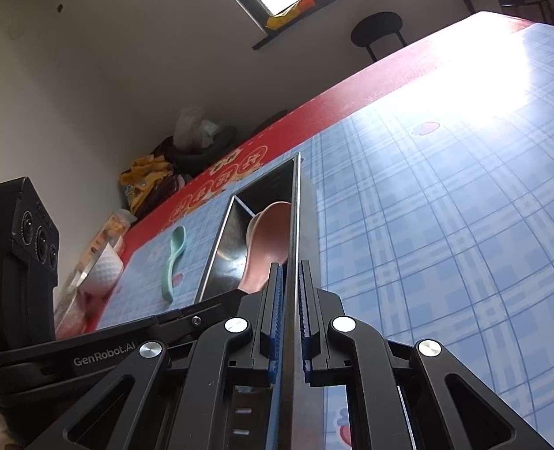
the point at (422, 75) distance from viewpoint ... 0.30 metres.
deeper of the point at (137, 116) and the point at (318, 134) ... The point at (137, 116).
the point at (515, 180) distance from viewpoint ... 0.13 metres.
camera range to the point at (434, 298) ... 0.13 metres.
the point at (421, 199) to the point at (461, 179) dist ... 0.03 metres.
